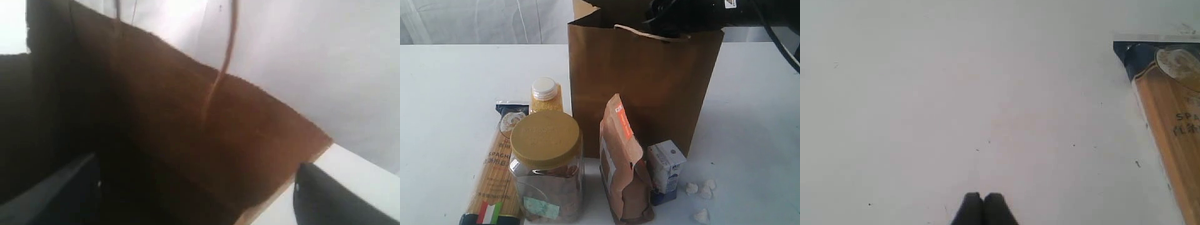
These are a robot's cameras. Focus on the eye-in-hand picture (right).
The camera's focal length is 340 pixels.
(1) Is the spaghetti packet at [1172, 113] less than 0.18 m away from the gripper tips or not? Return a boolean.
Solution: false
